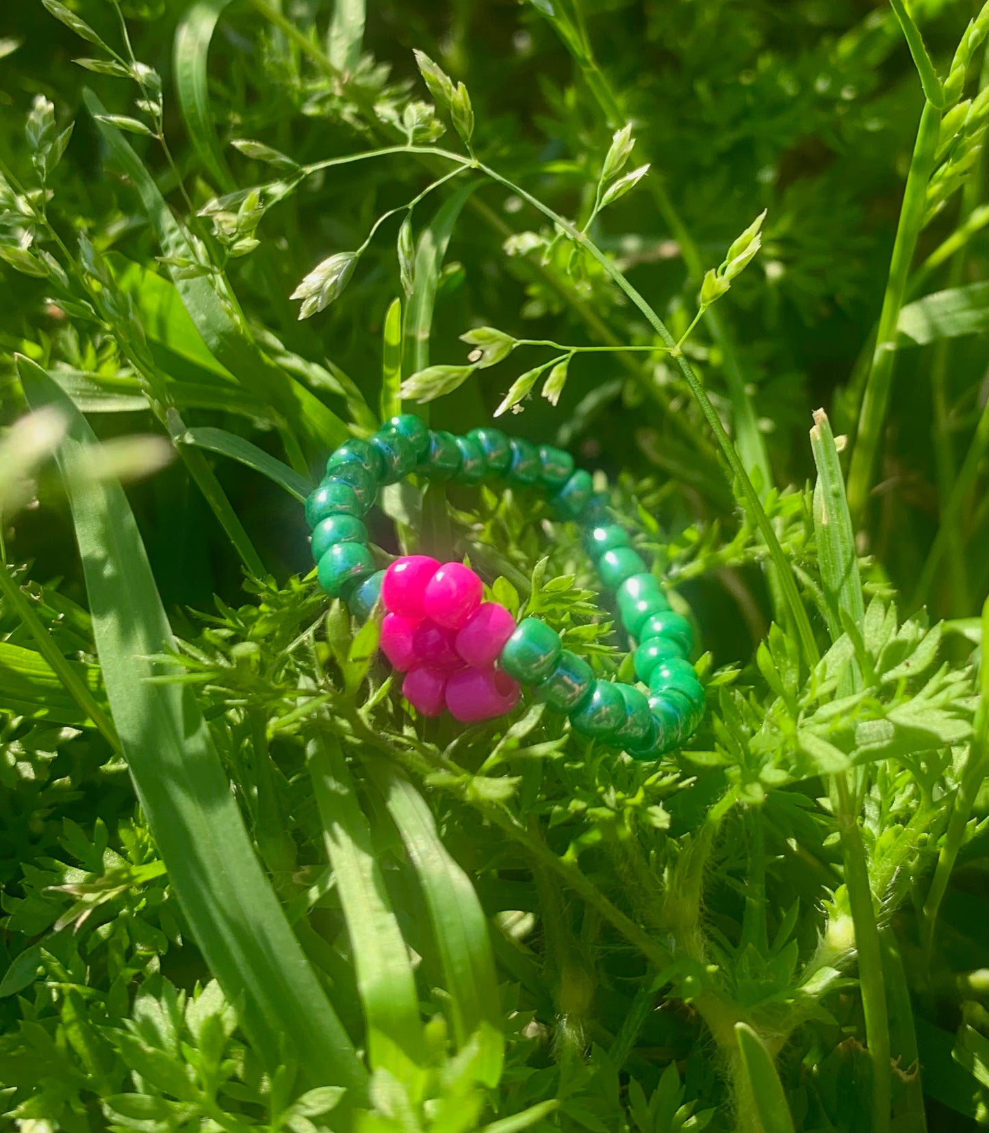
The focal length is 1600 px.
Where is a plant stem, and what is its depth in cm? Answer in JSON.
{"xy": [890, 315], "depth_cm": 8.2}
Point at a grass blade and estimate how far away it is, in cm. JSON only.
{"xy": [189, 784], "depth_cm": 7.1}
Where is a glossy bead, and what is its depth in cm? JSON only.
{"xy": [480, 694], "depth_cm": 7.5}
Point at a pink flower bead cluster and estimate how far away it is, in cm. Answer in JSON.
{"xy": [445, 639], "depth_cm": 7.7}
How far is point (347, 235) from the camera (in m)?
0.10
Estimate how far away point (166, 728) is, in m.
0.07
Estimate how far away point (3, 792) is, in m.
0.08
